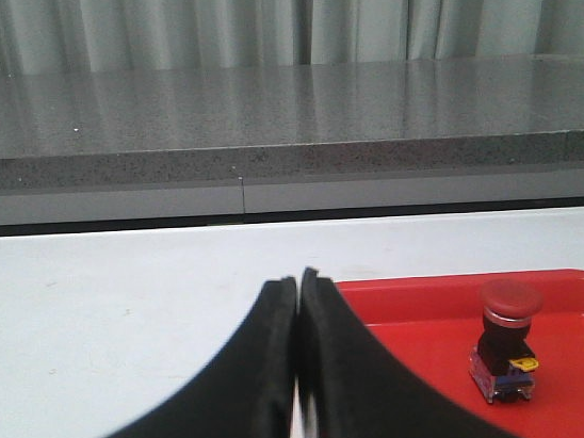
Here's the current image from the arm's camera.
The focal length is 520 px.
the spot at pixel (427, 428) distance from the spot at pixel (93, 41) (cm):
122
the spot at pixel (93, 41) depth value (cm):
112
camera range to the spot at pixel (495, 206) (cm):
65
the spot at pixel (106, 77) distance from viewpoint (cm):
111
the spot at pixel (341, 62)–the spot at pixel (514, 27) distance (cm):
41
direct distance the spot at pixel (106, 77)–the spot at pixel (495, 206) (cm):
84
range to the spot at pixel (514, 27) (cm):
120
the spot at pixel (432, 229) camera distance (cm):
61
